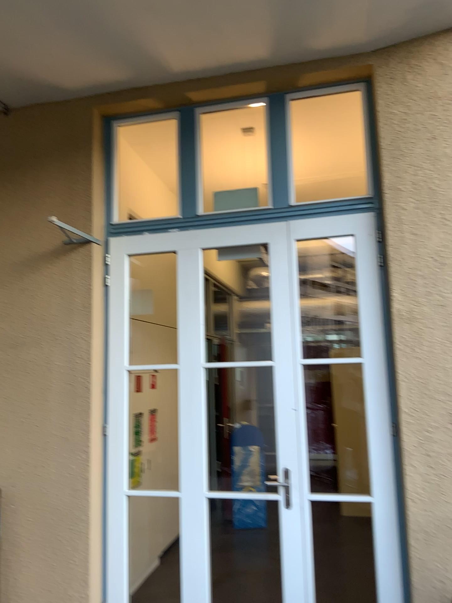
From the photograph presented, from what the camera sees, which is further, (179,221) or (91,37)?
(179,221)

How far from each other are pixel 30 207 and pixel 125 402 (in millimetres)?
1503

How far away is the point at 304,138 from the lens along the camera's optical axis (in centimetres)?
407

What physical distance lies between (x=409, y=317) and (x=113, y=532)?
2.21 metres

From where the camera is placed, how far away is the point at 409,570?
275 cm

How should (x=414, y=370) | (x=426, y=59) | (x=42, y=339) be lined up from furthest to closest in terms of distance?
(x=42, y=339) > (x=426, y=59) > (x=414, y=370)

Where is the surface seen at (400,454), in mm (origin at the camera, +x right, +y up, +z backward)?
(981, -894, -2807)

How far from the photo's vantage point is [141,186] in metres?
4.27

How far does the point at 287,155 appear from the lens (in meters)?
3.34

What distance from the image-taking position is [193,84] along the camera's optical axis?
3.28 meters

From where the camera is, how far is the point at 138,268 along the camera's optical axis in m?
4.16

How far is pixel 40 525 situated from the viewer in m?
3.15

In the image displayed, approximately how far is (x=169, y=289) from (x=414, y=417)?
2.11m

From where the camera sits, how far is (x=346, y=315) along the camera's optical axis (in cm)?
311

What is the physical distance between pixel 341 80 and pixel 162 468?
362 cm

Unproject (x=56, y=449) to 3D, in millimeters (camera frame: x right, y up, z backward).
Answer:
(-1076, -988, -3199)

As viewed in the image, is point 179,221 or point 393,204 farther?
point 179,221

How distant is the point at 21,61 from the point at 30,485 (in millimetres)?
2622

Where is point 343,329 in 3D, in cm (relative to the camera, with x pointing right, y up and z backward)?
(73, -21, -306)

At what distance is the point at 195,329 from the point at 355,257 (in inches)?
43.3

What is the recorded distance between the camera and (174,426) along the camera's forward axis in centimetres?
463

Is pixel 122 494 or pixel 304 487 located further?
pixel 122 494

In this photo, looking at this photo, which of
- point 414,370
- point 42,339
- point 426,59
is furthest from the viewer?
point 42,339
